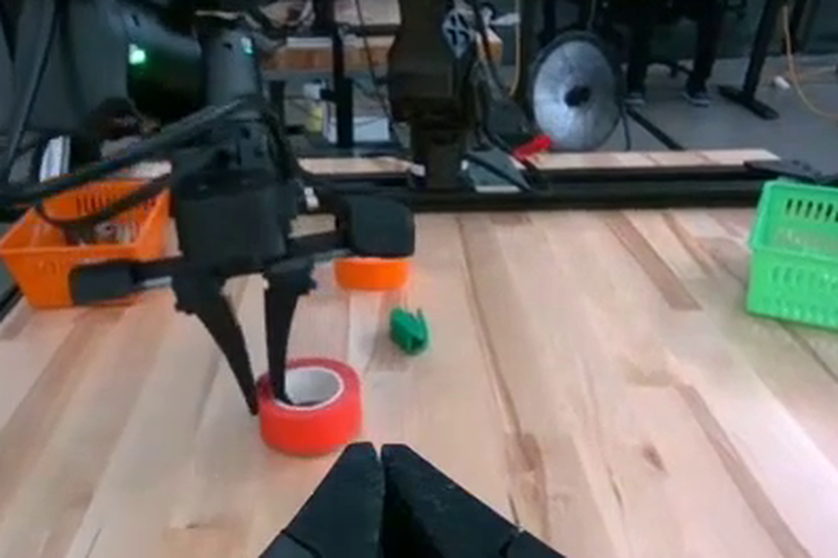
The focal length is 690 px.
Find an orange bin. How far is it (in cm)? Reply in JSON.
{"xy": [37, 252], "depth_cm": 51.3}
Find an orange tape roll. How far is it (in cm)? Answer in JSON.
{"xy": [310, 428], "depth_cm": 38.3}
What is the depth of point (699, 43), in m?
3.748
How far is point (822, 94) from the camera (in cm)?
387.2
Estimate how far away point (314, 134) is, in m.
2.801
